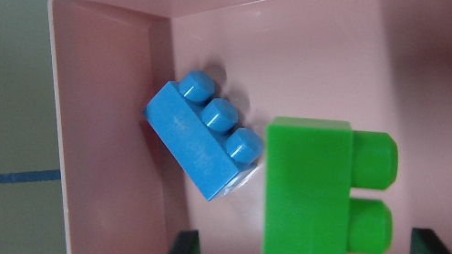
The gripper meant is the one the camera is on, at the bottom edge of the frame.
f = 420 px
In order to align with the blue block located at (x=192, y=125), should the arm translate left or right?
Left
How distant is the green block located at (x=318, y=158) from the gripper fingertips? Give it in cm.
Approximately 3.4 cm
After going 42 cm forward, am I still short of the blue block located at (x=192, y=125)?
No
